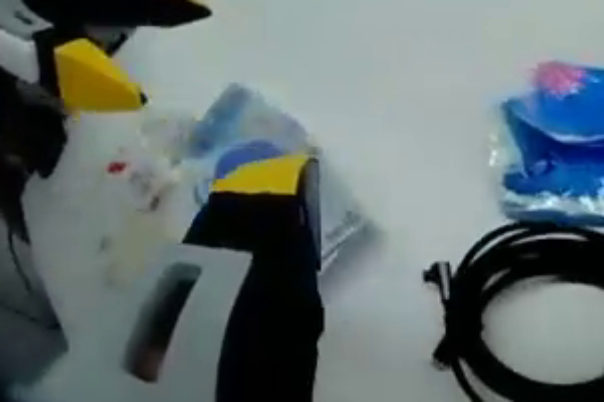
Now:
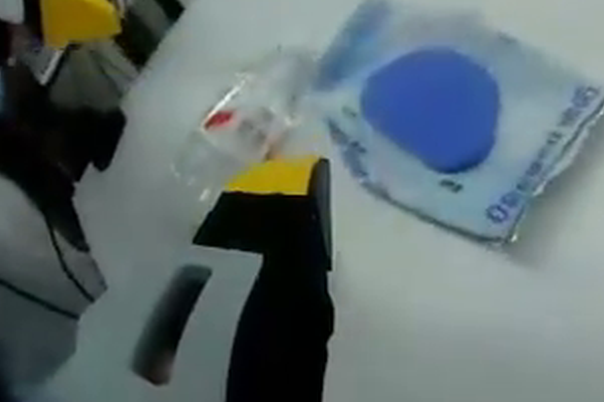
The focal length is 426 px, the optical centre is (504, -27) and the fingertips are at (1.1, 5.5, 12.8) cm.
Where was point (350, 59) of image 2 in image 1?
[213, 136]
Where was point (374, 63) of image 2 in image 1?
[228, 144]
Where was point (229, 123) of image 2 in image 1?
[123, 173]
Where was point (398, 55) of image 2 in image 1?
[244, 141]
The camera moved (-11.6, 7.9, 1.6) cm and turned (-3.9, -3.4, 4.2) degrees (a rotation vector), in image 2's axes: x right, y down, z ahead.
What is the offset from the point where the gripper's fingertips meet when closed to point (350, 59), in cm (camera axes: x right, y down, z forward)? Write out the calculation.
Same point in image 1: (213, 136)
Lens distortion: too large to triangulate
Depth ~ 30.6 cm
Right of the camera ~ -11.9 cm
Down from the camera ~ 6.6 cm
Offset = (right, down, depth) - fingertips = (-11.9, 6.6, 30.6) - (1.1, 5.5, 12.8) = (-13.0, 1.1, 17.8) cm
Between the fingers? no
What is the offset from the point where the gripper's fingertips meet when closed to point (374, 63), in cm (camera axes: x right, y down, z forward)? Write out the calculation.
Same point in image 1: (228, 144)
Lens distortion: too large to triangulate
Depth ~ 30.0 cm
Right of the camera ~ -9.7 cm
Down from the camera ~ 6.6 cm
Offset = (right, down, depth) - fingertips = (-9.7, 6.6, 30.0) - (1.1, 5.5, 12.8) = (-10.8, 1.1, 17.2) cm
Between the fingers? no
